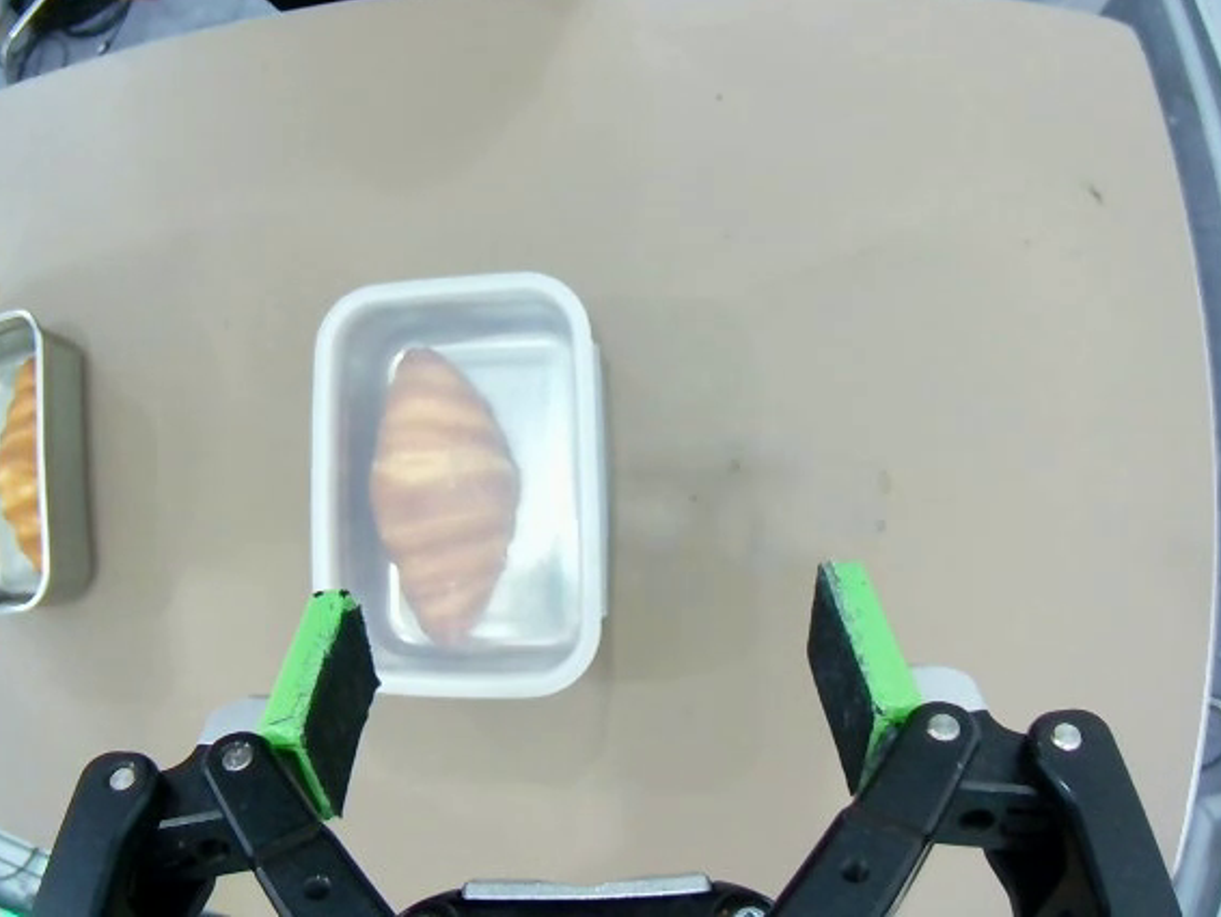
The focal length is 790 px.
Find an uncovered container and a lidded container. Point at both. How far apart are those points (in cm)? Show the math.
Uncovered container: at (9, 460), depth ≈ 39.2 cm
Lidded container: at (460, 486), depth ≈ 36.1 cm
Offset across the image ≈ 29.1 cm
Depth offset = 39.2 - 36.1 = 3.1 cm
Distance = √(offset across the image² + depth offset²) = √(29.1² + 3.1²) = 29.3 cm
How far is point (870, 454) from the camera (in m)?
0.382
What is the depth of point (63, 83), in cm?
48.7
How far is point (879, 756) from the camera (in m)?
0.096
